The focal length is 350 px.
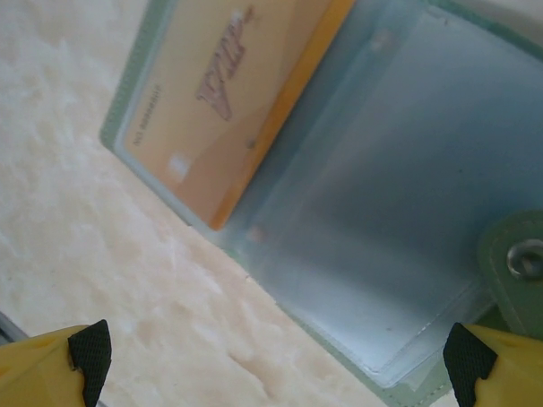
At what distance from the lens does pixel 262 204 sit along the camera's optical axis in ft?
0.392

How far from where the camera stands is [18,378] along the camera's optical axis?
0.064 m

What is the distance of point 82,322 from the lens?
0.192 m

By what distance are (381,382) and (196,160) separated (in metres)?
0.098

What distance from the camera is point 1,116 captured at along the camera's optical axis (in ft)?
0.636

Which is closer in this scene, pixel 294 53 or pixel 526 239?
pixel 526 239

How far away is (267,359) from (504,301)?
0.089m

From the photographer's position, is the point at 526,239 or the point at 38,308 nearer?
the point at 526,239

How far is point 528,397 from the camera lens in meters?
0.063

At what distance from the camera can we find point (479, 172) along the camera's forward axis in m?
0.086

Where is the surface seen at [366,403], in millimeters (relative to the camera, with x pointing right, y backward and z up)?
(33, -122, -71)

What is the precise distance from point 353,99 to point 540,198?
0.052 meters

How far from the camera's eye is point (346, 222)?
4.12 inches

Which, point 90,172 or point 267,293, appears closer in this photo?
point 267,293

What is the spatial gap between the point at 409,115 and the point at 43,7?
17.1 cm

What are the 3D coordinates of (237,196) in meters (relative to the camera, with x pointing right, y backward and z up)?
(-0.012, -0.120, 0.002)

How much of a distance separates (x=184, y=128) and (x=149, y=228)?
0.055 meters

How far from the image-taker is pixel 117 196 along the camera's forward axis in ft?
0.531

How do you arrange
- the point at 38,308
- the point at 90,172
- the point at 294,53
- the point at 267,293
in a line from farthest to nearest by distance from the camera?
1. the point at 38,308
2. the point at 90,172
3. the point at 267,293
4. the point at 294,53

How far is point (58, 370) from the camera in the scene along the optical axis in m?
0.074

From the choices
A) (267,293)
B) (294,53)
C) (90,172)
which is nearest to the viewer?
(294,53)

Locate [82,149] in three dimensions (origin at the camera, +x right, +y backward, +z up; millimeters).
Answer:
(-90, -167, 26)

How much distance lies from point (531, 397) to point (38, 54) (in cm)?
22.1
